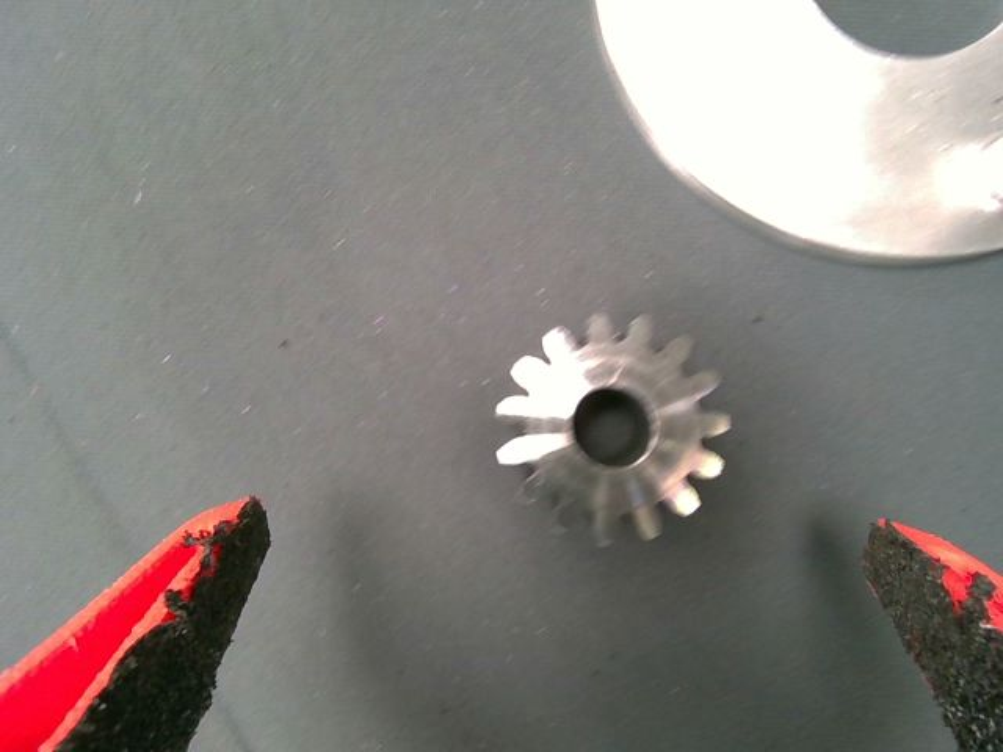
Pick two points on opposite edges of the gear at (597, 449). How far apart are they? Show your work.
Real size ~ 3.5 cm
Opposite edges: (558, 509), (664, 348)
Size in the image = sqrt((664 - 558)**2 + (509 - 348)**2) = 193 px
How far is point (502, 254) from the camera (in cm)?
13.7
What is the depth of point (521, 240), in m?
0.137
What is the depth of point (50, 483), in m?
0.137
